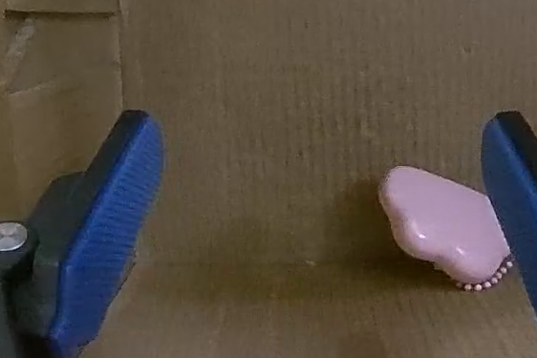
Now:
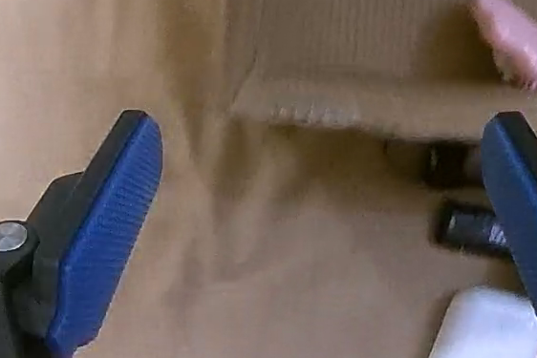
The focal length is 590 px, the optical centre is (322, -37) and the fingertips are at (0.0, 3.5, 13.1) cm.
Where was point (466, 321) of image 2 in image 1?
out of view
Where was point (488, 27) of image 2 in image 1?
[400, 226]
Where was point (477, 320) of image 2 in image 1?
out of view
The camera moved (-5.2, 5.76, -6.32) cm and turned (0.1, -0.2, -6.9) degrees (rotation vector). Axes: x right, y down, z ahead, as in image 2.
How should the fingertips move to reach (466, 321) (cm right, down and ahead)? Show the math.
Same point in image 1: out of view, so can't triangulate
Depth by eye ≈ 18.8 cm
Right of the camera ≈ 5.4 cm
Down from the camera ≈ 13.5 cm
Offset = (right, down, depth) − fingertips = (5.4, 13.5, 18.8) − (0.0, 3.5, 13.1) = (5.4, 10.0, 5.7) cm
Between the fingers? no
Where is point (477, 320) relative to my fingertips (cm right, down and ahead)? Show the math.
Same point in image 1: out of view, so can't triangulate
Depth by eye ≈ 18.7 cm
Right of the camera ≈ 5.8 cm
Down from the camera ≈ 13.4 cm
Offset = (right, down, depth) − fingertips = (5.8, 13.4, 18.7) − (0.0, 3.5, 13.1) = (5.8, 9.9, 5.6) cm
Between the fingers? no
